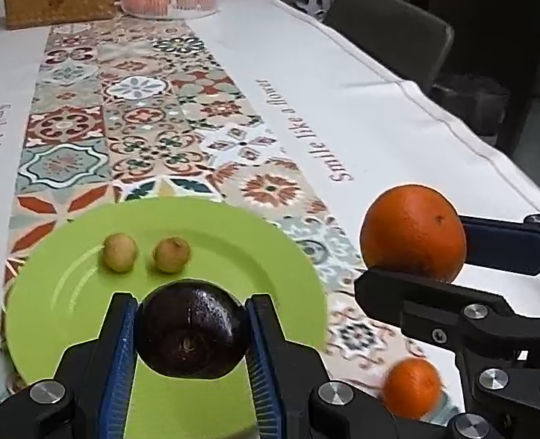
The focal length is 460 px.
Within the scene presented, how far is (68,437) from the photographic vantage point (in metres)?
0.068

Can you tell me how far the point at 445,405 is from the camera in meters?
0.276

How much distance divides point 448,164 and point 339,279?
0.256m

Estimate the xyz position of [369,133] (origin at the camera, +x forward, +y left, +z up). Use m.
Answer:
(0.562, -0.126, 0.105)

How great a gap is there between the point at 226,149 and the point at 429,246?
0.377 meters

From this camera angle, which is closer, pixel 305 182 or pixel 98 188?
pixel 98 188

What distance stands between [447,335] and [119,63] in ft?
2.252

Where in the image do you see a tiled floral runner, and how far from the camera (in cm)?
(137, 102), 56.9 cm

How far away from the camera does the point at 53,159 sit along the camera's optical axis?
44.9cm

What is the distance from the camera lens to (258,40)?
2.695ft

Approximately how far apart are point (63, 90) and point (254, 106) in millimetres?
275

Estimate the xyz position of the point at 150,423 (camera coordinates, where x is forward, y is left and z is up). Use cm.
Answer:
(23.0, 6.2, -11.3)

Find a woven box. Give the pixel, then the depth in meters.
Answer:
(58, 1), 0.833 meters

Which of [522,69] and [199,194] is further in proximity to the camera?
[522,69]

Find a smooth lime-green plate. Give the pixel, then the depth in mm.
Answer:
[271,274], 338 mm

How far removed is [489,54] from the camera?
7.251ft

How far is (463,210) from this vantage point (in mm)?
456

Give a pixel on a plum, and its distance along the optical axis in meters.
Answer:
[193, 331], 0.104 meters

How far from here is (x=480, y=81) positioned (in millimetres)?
2227

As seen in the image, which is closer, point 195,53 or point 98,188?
point 98,188

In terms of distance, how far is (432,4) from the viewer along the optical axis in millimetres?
1823
